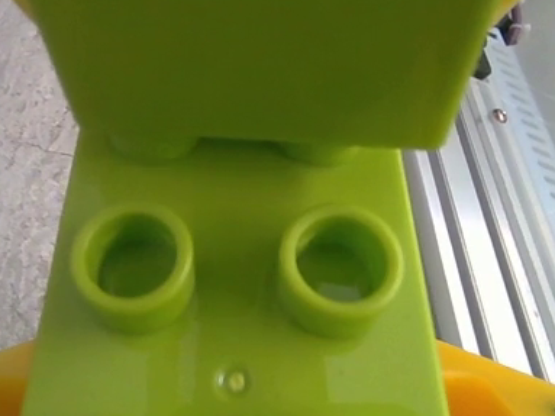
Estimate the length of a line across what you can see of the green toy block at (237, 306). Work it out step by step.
Real span ≈ 3.5 cm
Endpoints: (45, 306), (426, 306)
Span in pixels = 426 − 45 = 381 px
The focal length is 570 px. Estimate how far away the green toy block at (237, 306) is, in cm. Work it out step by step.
Distance = focal length × real span ÷ span in pixels = 570 × 3.5 ÷ 381 = 5.2 cm
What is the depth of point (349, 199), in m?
0.057
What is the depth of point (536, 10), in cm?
49.2
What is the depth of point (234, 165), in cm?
6.0
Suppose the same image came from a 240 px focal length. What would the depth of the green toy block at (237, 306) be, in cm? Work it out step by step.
Distance = focal length × real span ÷ span in pixels = 240 × 3.5 ÷ 381 = 2.2 cm
